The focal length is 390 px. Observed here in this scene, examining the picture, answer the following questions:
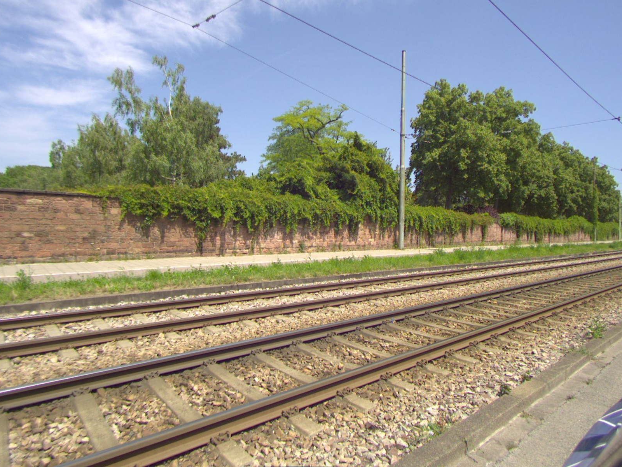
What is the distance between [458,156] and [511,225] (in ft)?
27.1

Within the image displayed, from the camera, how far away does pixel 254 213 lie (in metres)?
16.0

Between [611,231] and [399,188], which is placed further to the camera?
[611,231]

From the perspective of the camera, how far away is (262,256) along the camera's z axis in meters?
15.7

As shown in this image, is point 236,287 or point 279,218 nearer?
point 236,287

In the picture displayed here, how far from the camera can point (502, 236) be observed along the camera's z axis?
3573 centimetres

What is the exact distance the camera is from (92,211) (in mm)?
12266

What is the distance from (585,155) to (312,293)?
78.5m

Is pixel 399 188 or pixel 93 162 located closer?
pixel 399 188

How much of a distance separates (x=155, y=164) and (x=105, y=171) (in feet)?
43.9

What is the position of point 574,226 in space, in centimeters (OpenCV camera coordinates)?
(3494, -94, 5218)

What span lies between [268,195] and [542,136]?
2091 inches

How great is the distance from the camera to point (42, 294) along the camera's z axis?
268 inches

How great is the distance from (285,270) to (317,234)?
28.3ft

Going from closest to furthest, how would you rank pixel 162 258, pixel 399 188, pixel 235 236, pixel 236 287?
pixel 236 287 < pixel 162 258 < pixel 235 236 < pixel 399 188

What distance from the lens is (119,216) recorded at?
41.7ft

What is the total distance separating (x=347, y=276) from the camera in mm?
11474

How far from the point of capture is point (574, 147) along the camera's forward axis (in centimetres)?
6110

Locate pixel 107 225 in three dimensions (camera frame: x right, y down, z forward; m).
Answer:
(-6.73, -0.24, 12.55)

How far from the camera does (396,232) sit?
78.4 feet

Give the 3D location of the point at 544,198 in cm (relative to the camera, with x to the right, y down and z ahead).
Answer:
(3018, -435, 5084)

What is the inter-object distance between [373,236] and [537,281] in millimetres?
10901

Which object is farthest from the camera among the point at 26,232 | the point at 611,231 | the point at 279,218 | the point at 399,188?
the point at 611,231
